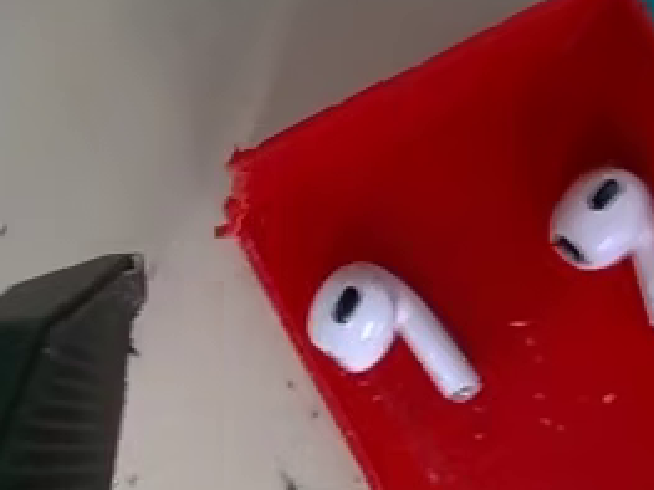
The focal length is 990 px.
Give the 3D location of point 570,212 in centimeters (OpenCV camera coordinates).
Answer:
(4.2, -0.6, 16.7)

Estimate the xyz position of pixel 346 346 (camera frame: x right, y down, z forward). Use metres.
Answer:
(0.003, 0.016, 0.161)

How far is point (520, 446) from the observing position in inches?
6.73

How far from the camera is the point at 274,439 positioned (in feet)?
0.576

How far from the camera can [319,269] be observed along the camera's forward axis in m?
0.176

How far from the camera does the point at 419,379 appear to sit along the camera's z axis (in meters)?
0.174

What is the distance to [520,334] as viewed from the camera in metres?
0.176

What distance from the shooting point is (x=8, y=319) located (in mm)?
79

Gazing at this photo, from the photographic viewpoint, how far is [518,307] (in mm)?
177

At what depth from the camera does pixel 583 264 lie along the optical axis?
168 millimetres

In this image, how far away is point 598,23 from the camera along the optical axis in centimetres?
18.2
